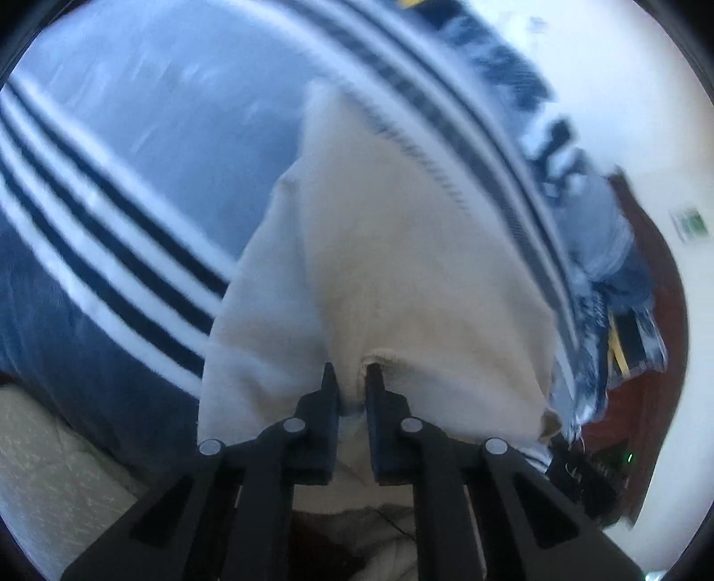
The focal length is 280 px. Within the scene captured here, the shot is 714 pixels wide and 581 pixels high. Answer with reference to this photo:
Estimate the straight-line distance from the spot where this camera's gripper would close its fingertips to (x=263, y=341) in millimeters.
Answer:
57

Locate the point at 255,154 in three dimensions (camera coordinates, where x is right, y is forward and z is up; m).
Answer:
(-0.073, 0.177, 0.109)

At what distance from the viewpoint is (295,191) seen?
178mm

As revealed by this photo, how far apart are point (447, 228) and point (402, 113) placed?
0.559ft

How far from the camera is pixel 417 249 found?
223mm

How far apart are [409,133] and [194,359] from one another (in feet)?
1.068

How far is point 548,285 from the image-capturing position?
0.538m

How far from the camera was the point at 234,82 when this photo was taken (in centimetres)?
16.8

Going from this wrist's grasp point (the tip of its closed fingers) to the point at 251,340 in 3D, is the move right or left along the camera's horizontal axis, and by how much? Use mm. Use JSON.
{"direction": "left", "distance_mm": 59}

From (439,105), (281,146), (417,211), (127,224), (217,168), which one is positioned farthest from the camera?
(439,105)

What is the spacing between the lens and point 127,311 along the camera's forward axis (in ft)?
0.401

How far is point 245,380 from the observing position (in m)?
0.143

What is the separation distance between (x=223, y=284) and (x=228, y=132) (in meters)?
0.118

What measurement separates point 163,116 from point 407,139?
260mm

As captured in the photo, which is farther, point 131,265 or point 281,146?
point 281,146

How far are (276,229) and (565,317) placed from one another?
0.826 metres

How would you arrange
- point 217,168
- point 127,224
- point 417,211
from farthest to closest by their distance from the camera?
point 417,211
point 217,168
point 127,224

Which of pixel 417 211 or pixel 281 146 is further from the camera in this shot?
pixel 417 211

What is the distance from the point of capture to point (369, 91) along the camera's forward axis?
0.864 ft

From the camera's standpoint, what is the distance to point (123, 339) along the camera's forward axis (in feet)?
0.389

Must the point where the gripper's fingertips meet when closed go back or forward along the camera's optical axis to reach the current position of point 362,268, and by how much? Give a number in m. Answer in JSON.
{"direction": "forward", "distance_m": 0.050}

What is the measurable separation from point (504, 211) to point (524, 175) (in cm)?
29.0

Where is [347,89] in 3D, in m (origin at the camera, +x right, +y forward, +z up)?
(-0.006, 0.243, 0.236)

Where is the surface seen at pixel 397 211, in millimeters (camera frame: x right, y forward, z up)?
(37, 215, 72)

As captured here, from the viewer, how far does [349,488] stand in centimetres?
17.9

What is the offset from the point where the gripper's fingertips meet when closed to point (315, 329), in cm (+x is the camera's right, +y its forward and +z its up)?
(-2.2, 3.3, 1.7)

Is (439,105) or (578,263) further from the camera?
(578,263)
